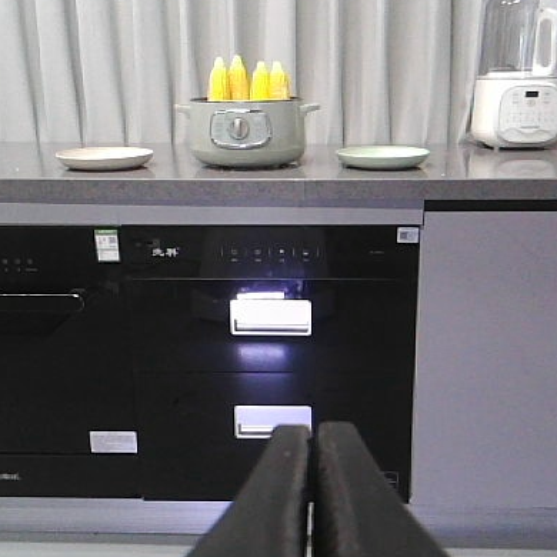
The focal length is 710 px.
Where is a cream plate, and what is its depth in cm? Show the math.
Pixel: (79, 157)
Edges: (59, 159), (149, 159)
Size in pixels = 149 - 59 = 90 px
Real size ≈ 17.9 cm
Distance from the camera = focal length * real size / size in pixels = 710 * 17.9 / 90 = 141.2 cm
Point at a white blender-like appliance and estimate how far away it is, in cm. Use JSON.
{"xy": [517, 110], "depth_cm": 168.1}
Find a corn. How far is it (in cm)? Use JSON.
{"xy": [237, 77], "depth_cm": 154.2}
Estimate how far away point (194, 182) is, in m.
1.34
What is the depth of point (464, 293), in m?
1.40
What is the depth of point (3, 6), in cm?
185.8
